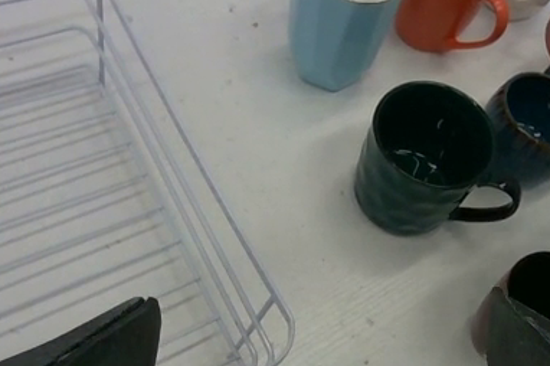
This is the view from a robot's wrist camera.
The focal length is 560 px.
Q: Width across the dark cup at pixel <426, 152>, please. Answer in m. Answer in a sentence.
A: To fit around the dark cup at pixel <426, 152>, the fingers should spread 0.097m.
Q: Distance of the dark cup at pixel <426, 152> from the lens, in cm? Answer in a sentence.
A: The dark cup at pixel <426, 152> appears at a camera distance of 45.5cm.
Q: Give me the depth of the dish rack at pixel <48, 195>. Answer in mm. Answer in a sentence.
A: The estimated depth of the dish rack at pixel <48, 195> from the camera is 396mm.
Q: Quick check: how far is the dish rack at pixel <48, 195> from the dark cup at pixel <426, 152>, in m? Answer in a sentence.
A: The dark cup at pixel <426, 152> lies at a distance from the dish rack at pixel <48, 195> of about 0.286m.
